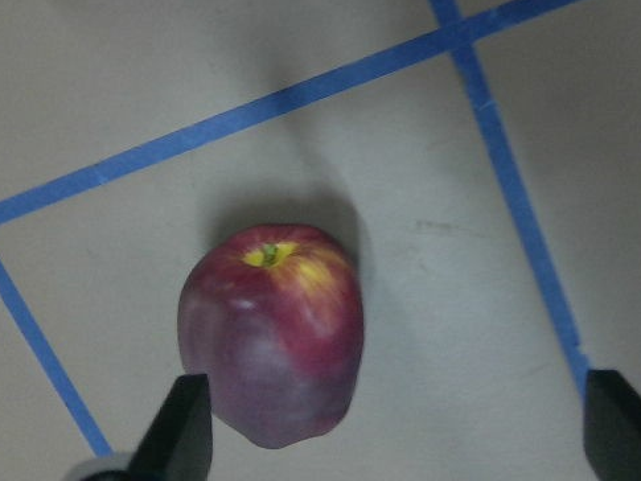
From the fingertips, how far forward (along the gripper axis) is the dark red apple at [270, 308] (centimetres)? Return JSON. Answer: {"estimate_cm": 6.2}
